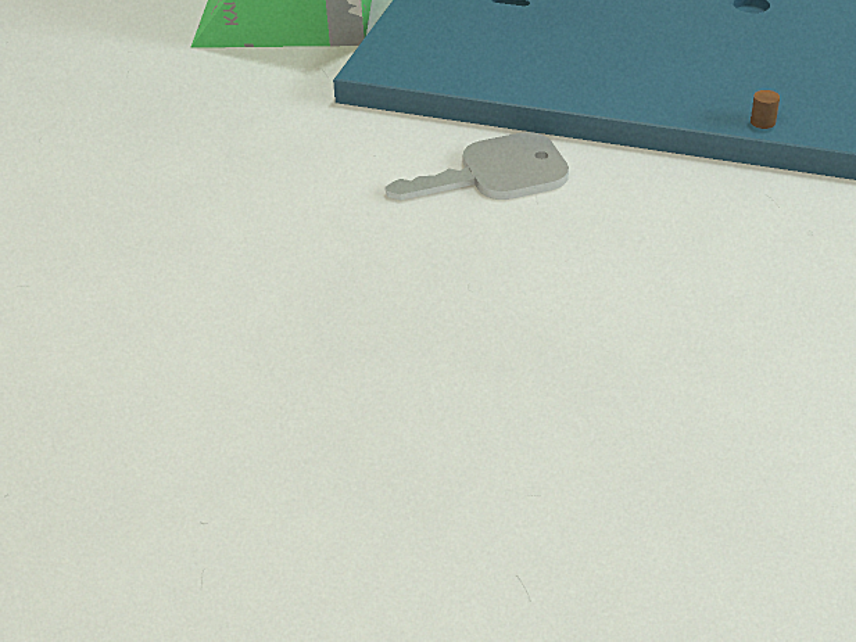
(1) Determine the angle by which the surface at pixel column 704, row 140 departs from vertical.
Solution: around 1 deg
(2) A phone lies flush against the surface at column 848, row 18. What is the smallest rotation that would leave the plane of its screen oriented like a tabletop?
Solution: around 0 deg
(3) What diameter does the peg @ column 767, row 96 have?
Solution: around 0.7 cm
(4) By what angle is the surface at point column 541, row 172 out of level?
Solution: around 0 deg
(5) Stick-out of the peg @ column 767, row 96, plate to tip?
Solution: around 0.9 cm
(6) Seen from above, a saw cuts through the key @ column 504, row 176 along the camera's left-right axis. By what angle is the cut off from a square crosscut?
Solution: around 75 deg
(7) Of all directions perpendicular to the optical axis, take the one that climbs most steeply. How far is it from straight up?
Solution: around 41 deg
